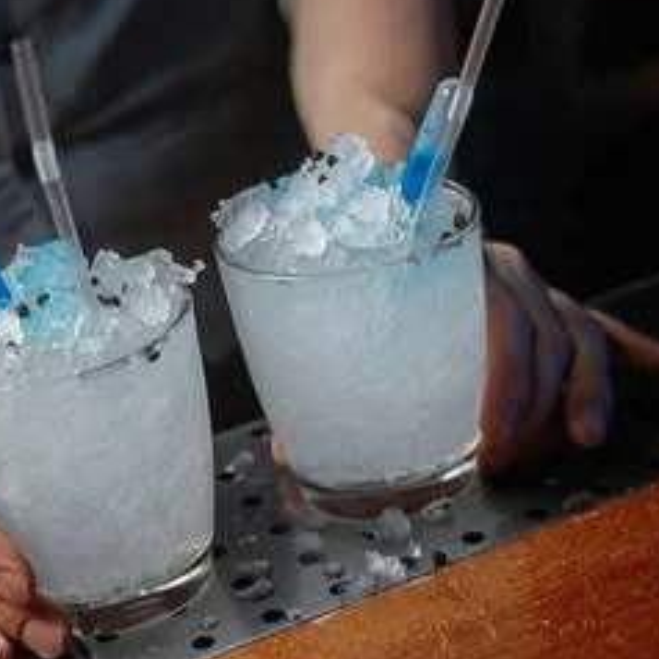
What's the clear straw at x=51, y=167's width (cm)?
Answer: Roughly 0.7 centimetres.
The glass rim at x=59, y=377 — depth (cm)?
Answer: Somewhere near 79.6 centimetres.
